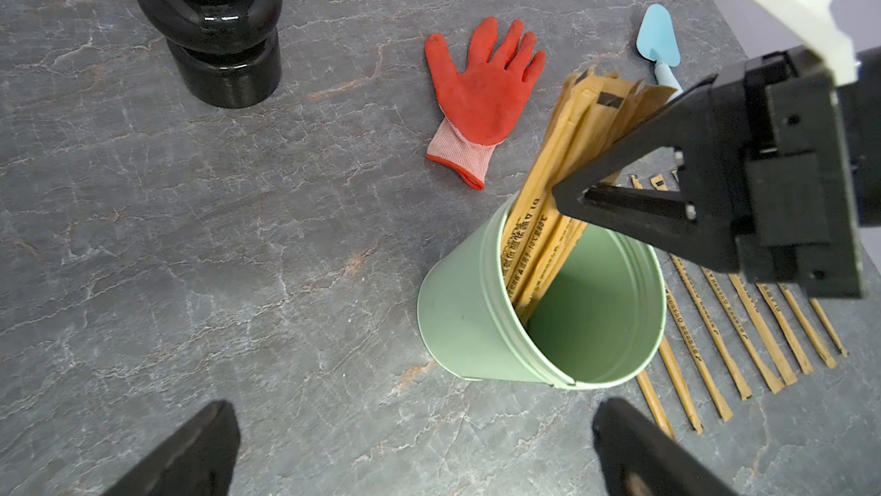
Question: With a depth crop keeping only points closer than some threshold, which of the mint-green cup or the orange-red glove could be kept while the other is removed?
A: the mint-green cup
B: the orange-red glove
Answer: A

Question: If this were one lens of a stereo pair, which would show the larger disparity between left and right images: the orange-red glove or the mint-green cup?
A: the mint-green cup
B: the orange-red glove
Answer: A

Question: Trimming the picture strip by strip from its top, does the mint-green cup survive longer than the orange-red glove?
A: no
B: yes
Answer: B

